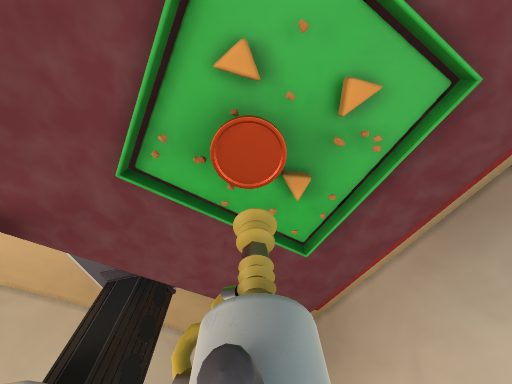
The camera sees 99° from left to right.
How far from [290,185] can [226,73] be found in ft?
0.580

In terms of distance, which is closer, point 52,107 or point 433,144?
point 52,107

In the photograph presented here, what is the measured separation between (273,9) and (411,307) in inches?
64.94

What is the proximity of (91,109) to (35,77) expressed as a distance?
2.72 inches

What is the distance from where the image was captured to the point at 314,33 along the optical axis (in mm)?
254

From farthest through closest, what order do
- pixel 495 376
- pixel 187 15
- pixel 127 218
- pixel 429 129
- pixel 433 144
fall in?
pixel 495 376, pixel 127 218, pixel 433 144, pixel 429 129, pixel 187 15

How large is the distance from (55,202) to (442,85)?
0.626 meters

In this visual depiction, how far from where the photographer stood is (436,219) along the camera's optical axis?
1357 millimetres

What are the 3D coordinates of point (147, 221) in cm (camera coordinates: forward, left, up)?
(40.9, 20.4, -5.5)

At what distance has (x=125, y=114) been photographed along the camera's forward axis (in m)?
0.310

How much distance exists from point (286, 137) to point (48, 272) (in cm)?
203.1

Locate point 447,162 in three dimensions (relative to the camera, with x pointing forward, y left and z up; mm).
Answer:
(360, -317, 49)

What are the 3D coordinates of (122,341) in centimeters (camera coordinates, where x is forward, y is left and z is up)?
(87.2, 53.4, -59.8)

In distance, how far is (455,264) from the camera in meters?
1.198

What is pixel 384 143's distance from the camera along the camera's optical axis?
32.6 cm

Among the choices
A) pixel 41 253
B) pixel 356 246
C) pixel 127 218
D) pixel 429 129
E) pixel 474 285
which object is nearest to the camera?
pixel 429 129

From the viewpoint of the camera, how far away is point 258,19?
247 millimetres

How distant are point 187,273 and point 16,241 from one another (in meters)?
1.625

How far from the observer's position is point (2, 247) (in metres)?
1.396

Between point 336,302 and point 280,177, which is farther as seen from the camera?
point 336,302

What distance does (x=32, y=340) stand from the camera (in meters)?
1.457

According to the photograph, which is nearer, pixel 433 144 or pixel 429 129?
pixel 429 129

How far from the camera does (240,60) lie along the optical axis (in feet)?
0.813
